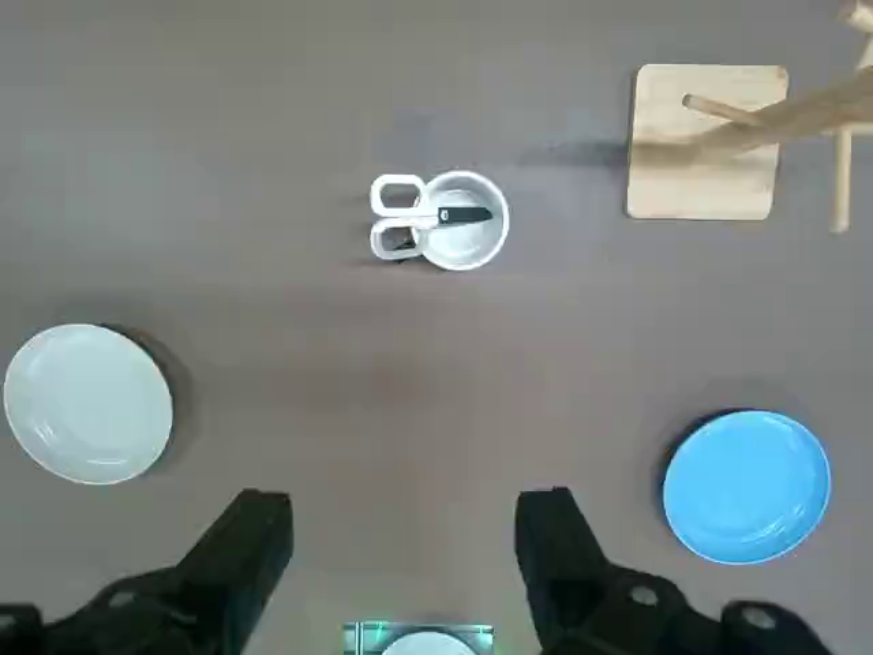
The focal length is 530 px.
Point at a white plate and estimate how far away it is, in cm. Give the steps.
Position in the image: (87, 403)
Edges: (88, 324), (88, 483)
Apparent size = 483 - 324 = 159 px
Real size ≈ 20.1 cm
Depth = focal length · real size / apparent size = 530 · 20.1 / 159 = 67.0 cm
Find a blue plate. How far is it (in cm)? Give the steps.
Position in the image: (748, 487)
Edges: (660, 487), (831, 487)
Apparent size = 831 - 660 = 171 px
Real size ≈ 20.0 cm
Depth = focal length · real size / apparent size = 530 · 20.0 / 171 = 62.0 cm
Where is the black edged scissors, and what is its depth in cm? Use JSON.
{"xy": [400, 217], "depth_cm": 49.1}
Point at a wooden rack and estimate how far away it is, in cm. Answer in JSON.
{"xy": [705, 135], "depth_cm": 56.1}
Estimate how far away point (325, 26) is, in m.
0.563
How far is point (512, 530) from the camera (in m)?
0.666
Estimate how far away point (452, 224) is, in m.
0.586
